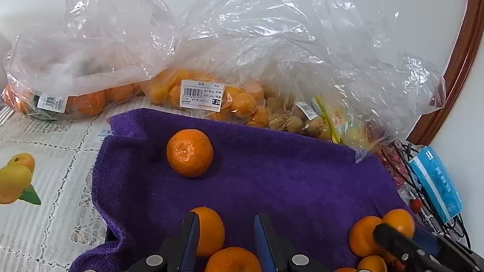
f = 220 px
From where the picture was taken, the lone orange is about 18.5 cm away.
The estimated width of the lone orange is 4.2 cm.
